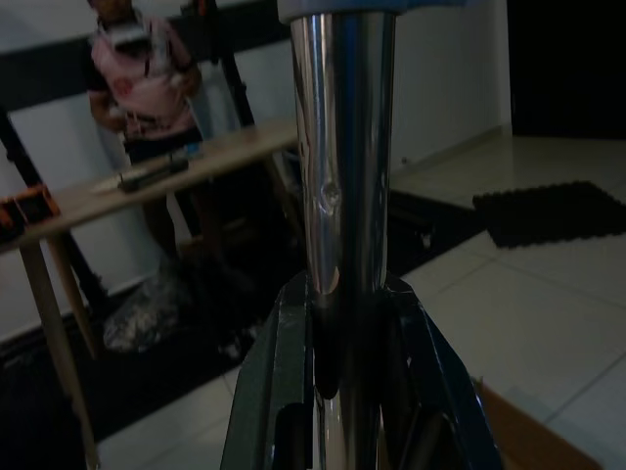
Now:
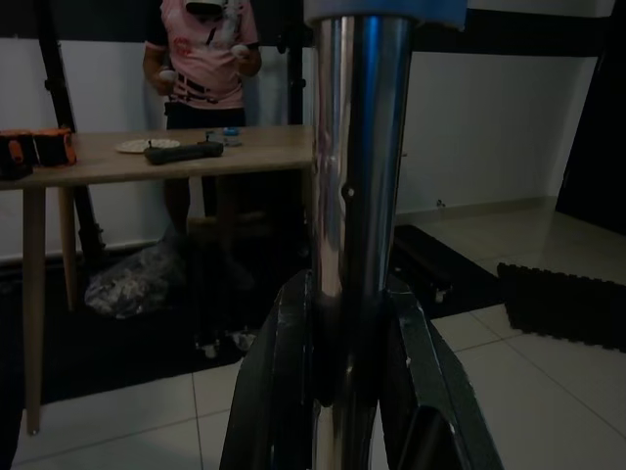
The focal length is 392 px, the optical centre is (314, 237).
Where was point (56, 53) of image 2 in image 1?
[9, 125]
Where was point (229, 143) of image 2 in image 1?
[192, 157]
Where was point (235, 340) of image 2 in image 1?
[252, 334]
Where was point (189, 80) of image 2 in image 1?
[138, 114]
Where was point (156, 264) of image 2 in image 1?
[160, 293]
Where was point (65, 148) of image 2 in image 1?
[46, 202]
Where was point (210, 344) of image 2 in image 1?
[231, 344]
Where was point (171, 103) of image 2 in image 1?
[128, 141]
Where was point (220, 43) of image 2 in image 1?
[157, 71]
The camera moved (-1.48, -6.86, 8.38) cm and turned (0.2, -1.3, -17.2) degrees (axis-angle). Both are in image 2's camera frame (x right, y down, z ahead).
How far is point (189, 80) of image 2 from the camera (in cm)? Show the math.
Match in image 1: (138, 114)
Lens distortion: small
With the camera's turn undone = (138, 114) rotated by (-0.2, 1.3, 17.2) degrees = (192, 72)
Disparity in y = 72 - 80 = -8 px, too small to triangulate
Depth by eye ≈ 150.7 cm
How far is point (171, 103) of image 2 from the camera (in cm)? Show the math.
Match in image 1: (128, 141)
Lens distortion: small
With the camera's turn undone = (128, 141) rotated by (-0.2, 1.3, 17.2) degrees = (175, 94)
Disparity in y = 94 - 103 = -9 px, too small to triangulate
Depth by eye ≈ 152.4 cm
